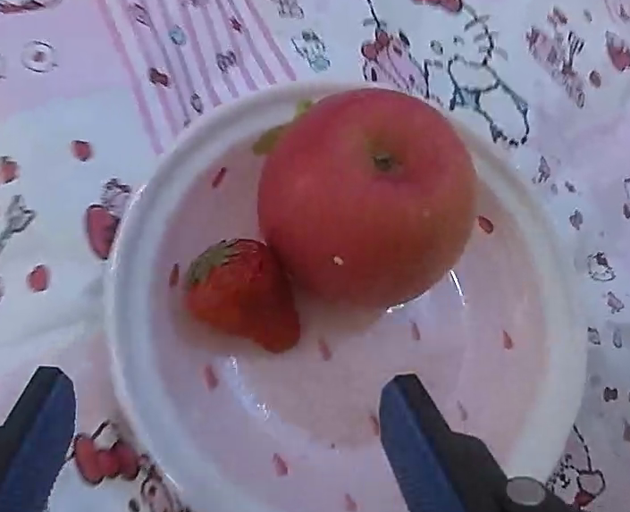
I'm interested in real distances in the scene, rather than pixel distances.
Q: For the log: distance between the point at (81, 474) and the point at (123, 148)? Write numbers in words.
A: thirteen centimetres
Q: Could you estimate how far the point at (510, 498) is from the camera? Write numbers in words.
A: eight centimetres
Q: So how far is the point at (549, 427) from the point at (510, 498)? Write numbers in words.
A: fifteen centimetres
